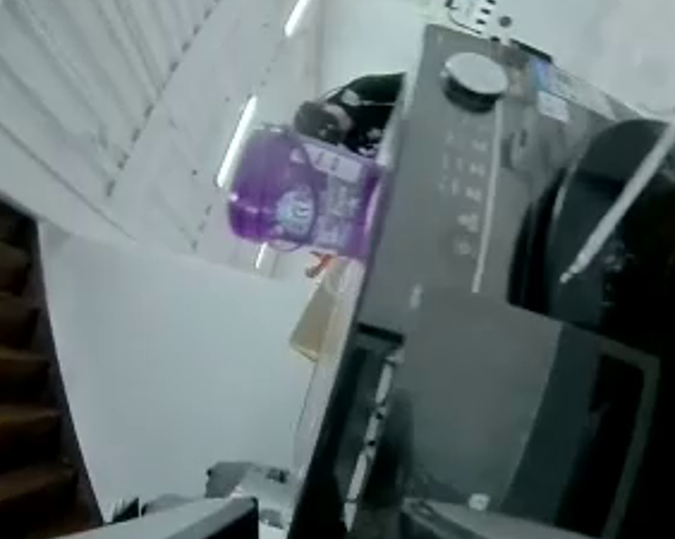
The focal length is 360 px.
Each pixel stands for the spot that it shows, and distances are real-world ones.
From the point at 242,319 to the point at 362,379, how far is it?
62.11 inches

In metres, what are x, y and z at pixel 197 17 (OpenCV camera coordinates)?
(-1.198, -2.260, 2.846)

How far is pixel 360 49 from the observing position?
603.3 centimetres

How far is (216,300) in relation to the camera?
1.77 m

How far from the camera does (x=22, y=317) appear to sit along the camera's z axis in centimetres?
140.3

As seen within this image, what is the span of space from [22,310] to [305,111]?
5.306 ft

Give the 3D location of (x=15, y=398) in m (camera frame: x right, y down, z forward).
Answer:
(-1.463, 0.531, 1.234)

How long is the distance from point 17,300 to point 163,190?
203.1 centimetres

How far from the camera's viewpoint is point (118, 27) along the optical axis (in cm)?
197.9

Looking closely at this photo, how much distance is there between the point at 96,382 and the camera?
151.0cm

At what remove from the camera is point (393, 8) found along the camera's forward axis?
5.33 metres

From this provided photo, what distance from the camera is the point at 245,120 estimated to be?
157.16 inches

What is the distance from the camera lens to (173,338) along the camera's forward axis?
1.66 meters

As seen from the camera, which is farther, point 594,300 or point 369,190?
point 369,190

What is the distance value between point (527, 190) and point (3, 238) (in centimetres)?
221.6

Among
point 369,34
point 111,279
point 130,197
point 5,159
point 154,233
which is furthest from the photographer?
point 369,34

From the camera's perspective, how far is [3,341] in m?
1.29

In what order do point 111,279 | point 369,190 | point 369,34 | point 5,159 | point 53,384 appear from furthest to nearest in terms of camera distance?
point 369,34, point 111,279, point 53,384, point 5,159, point 369,190

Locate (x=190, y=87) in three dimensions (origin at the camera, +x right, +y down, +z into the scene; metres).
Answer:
(-1.290, -1.662, 3.022)

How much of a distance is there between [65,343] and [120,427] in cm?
52.1

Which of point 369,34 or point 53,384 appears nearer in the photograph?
point 53,384

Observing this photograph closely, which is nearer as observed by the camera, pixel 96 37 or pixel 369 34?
pixel 96 37

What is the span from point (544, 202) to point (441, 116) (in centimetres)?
12.5
